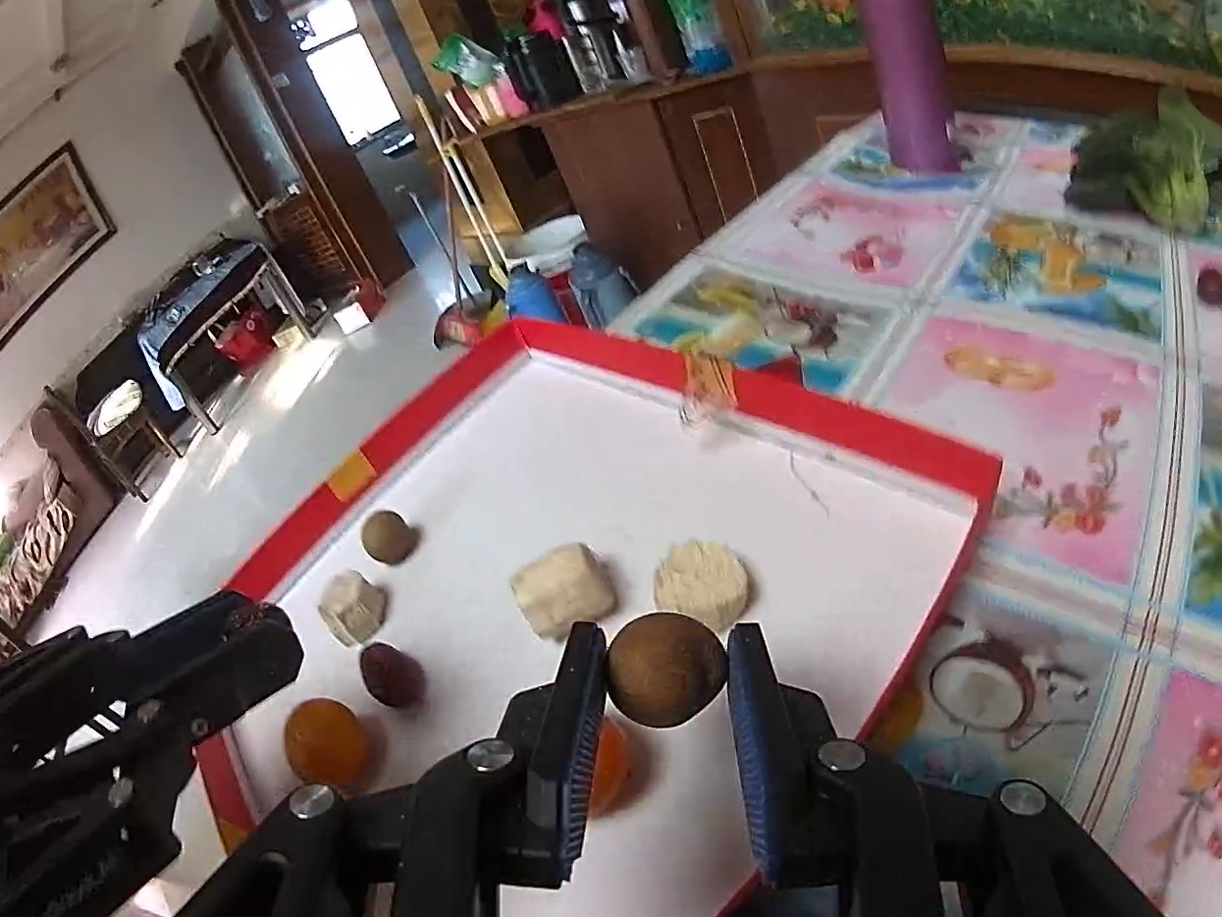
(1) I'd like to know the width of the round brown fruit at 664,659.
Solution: About 1.0 inches, judging by the image.
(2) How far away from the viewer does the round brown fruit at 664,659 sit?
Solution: I'd say 4.4 inches.
